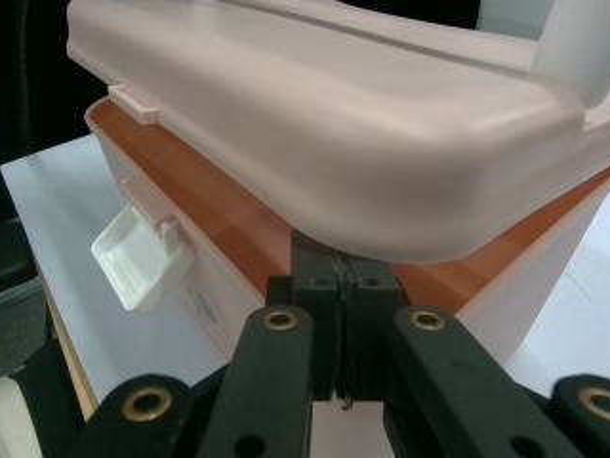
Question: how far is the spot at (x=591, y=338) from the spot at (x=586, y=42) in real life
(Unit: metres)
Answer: Best guess: 0.219 m.

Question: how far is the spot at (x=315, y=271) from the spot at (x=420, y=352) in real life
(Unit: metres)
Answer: Best guess: 0.028 m.

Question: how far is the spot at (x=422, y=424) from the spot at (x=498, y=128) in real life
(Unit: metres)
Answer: Best guess: 0.051 m.

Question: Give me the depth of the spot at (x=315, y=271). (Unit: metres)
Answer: Around 0.084 m.

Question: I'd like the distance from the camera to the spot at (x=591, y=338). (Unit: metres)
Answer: Its depth is about 0.245 m.

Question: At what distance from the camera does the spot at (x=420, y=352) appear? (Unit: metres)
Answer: Roughly 0.063 m from the viewpoint.

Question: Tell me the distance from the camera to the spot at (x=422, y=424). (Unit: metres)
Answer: 0.066 m.

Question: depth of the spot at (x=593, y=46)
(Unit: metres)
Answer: Maybe 0.086 m.

